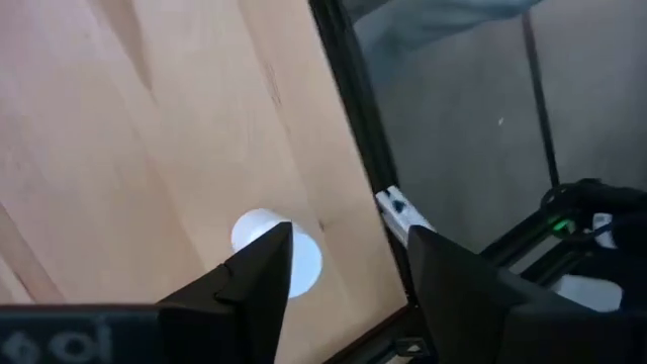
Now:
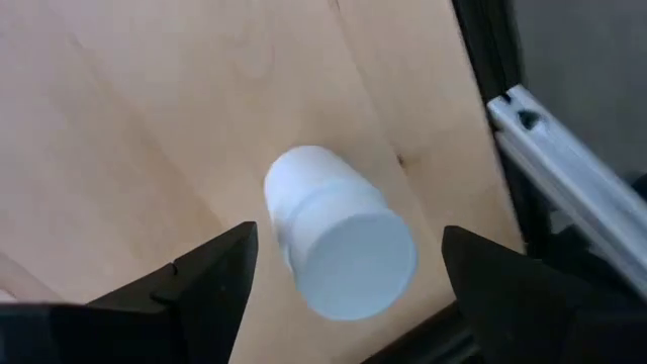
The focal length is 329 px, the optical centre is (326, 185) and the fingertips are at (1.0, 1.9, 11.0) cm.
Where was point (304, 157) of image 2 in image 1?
[262, 215]
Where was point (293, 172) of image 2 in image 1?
[257, 223]
